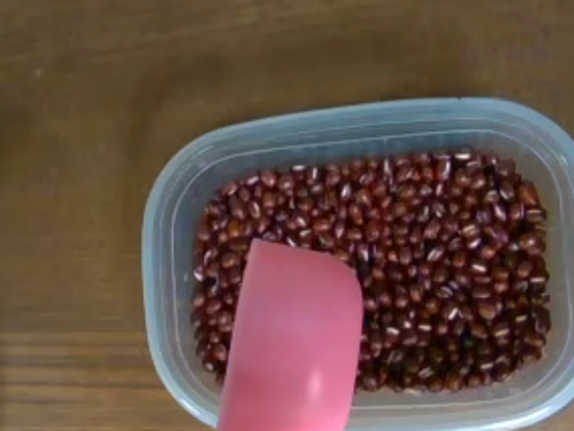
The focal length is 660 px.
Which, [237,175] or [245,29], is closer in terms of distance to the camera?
[237,175]

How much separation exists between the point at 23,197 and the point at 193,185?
0.131 m

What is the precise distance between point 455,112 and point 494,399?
0.101 m

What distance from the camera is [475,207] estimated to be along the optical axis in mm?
258

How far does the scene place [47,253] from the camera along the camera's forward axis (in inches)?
13.01

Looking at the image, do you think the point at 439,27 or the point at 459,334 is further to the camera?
the point at 439,27

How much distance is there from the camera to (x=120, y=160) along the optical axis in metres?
0.332

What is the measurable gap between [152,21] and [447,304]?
20.4cm

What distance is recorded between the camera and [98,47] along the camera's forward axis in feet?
1.120

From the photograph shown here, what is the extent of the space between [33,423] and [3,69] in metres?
0.189

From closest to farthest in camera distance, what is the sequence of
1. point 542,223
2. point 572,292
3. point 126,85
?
point 572,292
point 542,223
point 126,85

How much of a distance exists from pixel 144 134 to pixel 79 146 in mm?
36

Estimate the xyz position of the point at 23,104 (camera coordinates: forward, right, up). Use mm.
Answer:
(343, -141, 59)

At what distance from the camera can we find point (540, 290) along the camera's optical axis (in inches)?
9.83

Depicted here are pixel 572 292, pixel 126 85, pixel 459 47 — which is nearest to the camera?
pixel 572 292

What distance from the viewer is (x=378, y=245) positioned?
26.7cm

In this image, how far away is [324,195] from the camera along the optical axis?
26.9 centimetres

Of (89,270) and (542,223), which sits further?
(89,270)

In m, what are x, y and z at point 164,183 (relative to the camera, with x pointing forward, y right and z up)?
(0.247, -0.047, 0.012)

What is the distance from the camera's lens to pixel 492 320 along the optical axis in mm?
253

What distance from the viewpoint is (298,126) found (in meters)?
0.244

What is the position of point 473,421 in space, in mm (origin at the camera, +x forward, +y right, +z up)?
(224, 63, -70)
